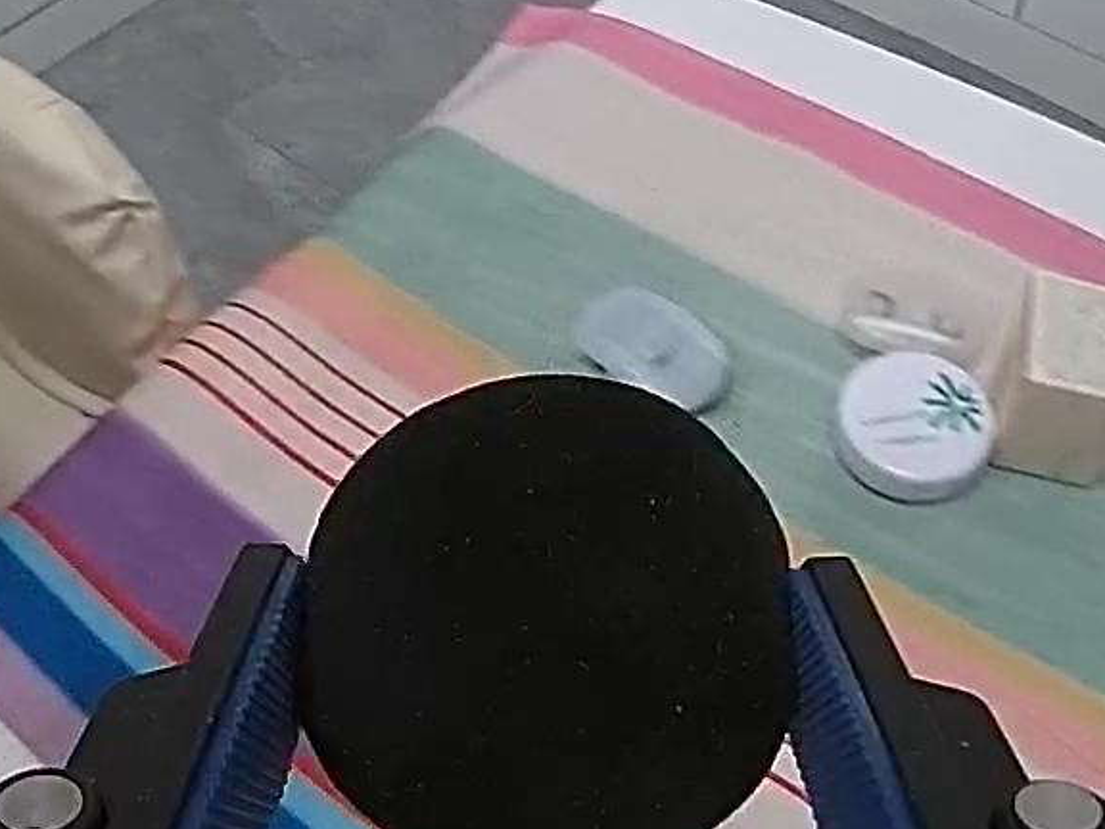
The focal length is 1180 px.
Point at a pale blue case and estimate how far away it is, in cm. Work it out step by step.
Position in the image: (651, 342)
Opposite edges: (581, 313), (731, 377)
Span in the image = √((731 − 581)² + (377 − 313)²) = 163 px
Physical span ≈ 5.9 cm
Distance = focal length × physical span / span in the image = 1180 × 5.9 / 163 = 42.7 cm
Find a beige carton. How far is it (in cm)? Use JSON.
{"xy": [1082, 348], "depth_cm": 36.2}
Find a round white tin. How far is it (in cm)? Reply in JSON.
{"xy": [917, 426], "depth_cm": 38.5}
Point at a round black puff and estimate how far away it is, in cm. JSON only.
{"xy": [547, 624], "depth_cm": 11.0}
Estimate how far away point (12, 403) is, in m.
0.480
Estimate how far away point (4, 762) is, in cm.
32.5
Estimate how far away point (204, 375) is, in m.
0.427
